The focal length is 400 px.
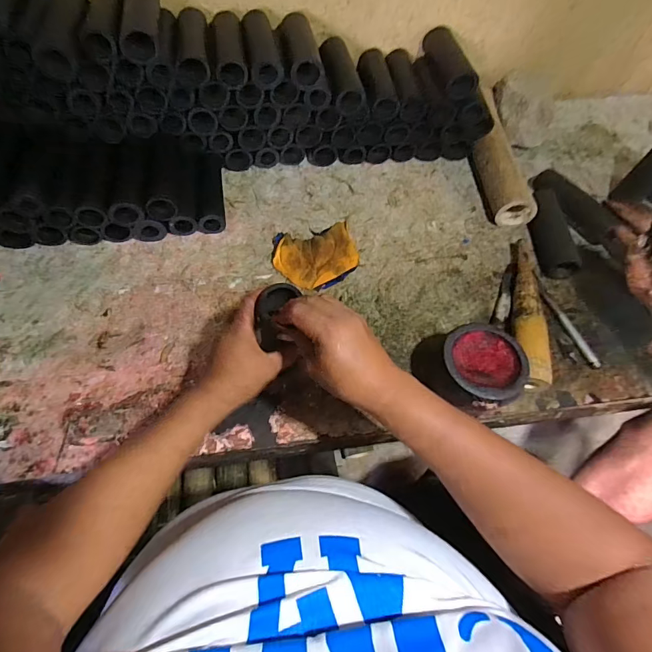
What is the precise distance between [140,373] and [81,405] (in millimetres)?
85

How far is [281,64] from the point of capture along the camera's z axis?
2.044 feet

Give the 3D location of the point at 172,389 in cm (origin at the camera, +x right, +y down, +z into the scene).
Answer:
(-22.6, 8.8, 57.9)

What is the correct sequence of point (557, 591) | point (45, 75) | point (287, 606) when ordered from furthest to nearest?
point (45, 75) → point (557, 591) → point (287, 606)

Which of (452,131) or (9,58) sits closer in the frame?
(9,58)

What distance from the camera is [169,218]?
680 millimetres

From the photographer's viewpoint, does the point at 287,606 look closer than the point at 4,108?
Yes

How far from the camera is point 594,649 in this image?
29.5 centimetres

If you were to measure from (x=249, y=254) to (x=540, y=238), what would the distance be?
0.550 metres

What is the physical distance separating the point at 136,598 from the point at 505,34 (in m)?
1.141

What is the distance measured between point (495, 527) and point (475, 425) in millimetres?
81

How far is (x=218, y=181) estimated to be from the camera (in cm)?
75.8

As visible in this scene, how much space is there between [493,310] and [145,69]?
0.704 metres

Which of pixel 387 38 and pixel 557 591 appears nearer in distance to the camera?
pixel 557 591

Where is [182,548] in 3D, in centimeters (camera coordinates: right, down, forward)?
(-13.1, 19.7, 37.2)

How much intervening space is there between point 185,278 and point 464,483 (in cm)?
52.4

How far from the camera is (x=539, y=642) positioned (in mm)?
296

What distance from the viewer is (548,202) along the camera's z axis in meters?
0.749

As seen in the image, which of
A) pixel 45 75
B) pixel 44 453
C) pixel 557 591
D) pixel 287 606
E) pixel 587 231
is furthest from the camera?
pixel 587 231

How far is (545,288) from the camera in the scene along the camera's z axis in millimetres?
724

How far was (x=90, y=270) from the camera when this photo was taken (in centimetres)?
66.9

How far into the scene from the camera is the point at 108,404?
0.556m

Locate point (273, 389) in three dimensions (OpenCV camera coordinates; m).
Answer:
(-0.080, 0.088, 0.595)
